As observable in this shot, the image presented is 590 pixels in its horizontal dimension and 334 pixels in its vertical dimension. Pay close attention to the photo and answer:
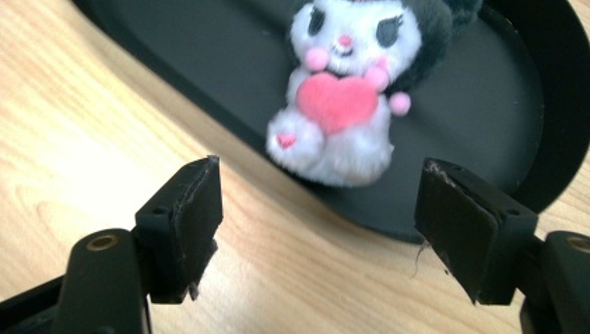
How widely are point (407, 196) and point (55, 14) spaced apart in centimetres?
22.7

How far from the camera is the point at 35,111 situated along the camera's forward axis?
169mm

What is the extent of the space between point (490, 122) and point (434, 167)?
10.5cm

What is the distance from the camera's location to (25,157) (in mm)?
166

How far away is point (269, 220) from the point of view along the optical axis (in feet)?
0.536

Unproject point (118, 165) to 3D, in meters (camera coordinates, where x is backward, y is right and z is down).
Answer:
(-0.166, -0.097, -0.001)

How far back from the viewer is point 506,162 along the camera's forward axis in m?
0.166

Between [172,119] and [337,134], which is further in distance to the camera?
[172,119]

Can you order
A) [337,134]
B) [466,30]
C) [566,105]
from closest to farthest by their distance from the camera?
[337,134], [566,105], [466,30]

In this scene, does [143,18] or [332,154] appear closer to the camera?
[332,154]

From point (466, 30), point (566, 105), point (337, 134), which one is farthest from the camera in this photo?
point (466, 30)

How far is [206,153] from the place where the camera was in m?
0.167

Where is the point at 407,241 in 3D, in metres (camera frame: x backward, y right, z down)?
(-0.155, 0.058, 0.038)

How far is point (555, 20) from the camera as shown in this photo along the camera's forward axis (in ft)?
0.500

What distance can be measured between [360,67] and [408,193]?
75 millimetres

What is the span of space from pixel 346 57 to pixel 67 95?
15.5 centimetres

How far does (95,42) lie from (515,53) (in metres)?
0.241

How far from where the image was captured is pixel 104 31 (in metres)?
0.171

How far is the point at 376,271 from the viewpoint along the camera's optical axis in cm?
16.1

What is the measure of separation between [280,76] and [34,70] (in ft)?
0.460

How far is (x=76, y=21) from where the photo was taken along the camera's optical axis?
0.575 ft

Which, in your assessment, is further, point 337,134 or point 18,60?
point 18,60

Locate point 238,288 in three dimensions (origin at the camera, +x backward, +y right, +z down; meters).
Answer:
(-0.159, -0.030, 0.064)
